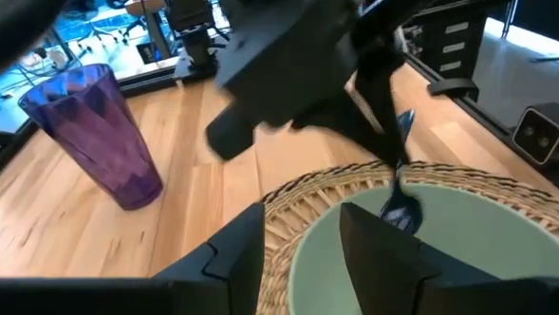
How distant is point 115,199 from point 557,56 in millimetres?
2653

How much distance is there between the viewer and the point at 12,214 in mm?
423

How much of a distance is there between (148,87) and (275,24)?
2.049 ft

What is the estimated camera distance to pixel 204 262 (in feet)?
0.209

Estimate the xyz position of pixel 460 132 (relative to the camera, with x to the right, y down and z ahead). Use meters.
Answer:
(0.218, -0.030, 0.371)

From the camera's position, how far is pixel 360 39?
16.8 cm

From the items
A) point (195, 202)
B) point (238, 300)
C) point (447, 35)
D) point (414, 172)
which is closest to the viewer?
point (238, 300)

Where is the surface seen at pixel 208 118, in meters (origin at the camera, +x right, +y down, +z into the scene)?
(-0.122, -0.067, 0.526)

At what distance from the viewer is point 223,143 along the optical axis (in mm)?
205

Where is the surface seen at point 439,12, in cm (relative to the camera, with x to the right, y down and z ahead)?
(33.1, -29.9, 64.0)

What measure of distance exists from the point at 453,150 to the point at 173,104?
1.588ft

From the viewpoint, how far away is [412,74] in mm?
502

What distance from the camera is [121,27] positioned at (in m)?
4.305

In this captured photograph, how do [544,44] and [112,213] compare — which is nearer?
[112,213]

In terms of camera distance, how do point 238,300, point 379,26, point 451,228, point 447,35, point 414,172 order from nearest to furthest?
point 238,300 < point 379,26 < point 451,228 < point 414,172 < point 447,35

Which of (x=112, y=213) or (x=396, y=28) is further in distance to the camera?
(x=112, y=213)

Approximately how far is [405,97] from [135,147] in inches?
14.74

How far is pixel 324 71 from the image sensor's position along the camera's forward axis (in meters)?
0.124

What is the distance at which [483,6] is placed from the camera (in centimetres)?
63.9

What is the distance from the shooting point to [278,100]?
131 mm

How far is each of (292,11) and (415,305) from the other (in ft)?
0.333

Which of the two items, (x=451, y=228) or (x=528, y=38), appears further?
(x=528, y=38)

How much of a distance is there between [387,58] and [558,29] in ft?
8.876
